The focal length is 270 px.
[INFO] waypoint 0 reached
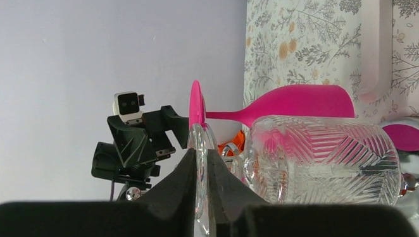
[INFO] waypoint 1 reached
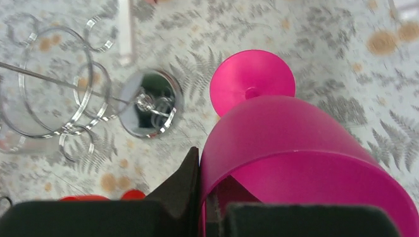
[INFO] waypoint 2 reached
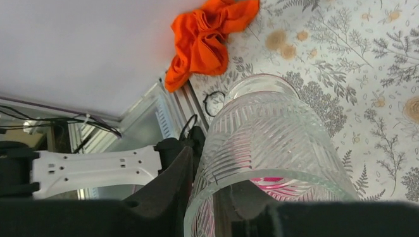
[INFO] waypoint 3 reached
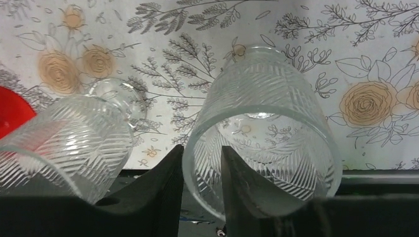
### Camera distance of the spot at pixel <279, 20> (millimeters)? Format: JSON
{"estimate_mm": 194}

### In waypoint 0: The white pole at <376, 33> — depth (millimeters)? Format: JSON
{"estimate_mm": 333}

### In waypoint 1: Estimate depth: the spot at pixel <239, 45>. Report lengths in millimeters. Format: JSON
{"estimate_mm": 518}

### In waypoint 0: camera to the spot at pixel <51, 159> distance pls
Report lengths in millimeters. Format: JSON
{"estimate_mm": 799}

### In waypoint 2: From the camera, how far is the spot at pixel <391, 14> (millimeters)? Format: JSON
{"estimate_mm": 438}

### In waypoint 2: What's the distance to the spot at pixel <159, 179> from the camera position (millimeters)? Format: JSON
{"estimate_mm": 95}

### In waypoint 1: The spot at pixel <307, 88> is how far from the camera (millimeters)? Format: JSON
{"estimate_mm": 467}

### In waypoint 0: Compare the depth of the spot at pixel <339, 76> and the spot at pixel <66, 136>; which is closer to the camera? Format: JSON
{"estimate": "spot at pixel <339, 76>"}

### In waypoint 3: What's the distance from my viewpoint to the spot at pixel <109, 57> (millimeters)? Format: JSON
{"estimate_mm": 226}

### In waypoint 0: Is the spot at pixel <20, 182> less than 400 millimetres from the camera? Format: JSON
{"estimate": false}

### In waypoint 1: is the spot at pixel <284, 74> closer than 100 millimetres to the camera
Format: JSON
{"estimate": false}

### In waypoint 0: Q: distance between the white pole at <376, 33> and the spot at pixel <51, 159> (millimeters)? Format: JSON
{"estimate_mm": 847}

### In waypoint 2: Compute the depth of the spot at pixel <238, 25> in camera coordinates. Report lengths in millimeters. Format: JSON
{"estimate_mm": 601}

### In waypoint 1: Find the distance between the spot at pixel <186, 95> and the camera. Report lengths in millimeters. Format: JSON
{"estimate_mm": 540}

